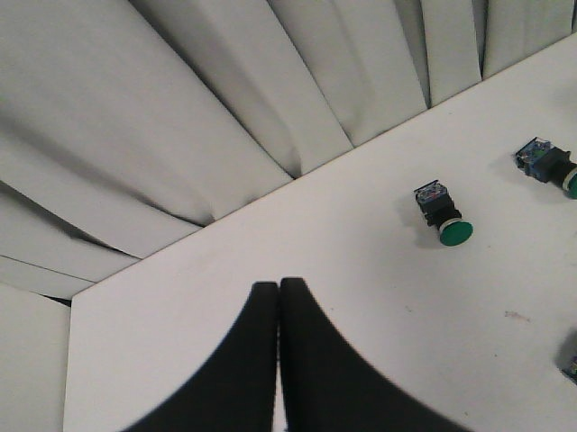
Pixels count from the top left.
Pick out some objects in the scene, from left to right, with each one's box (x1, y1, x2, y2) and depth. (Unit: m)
- gray curtain: [0, 0, 574, 298], 0.492 m
- green push button switch: [440, 220, 473, 246], 0.503 m

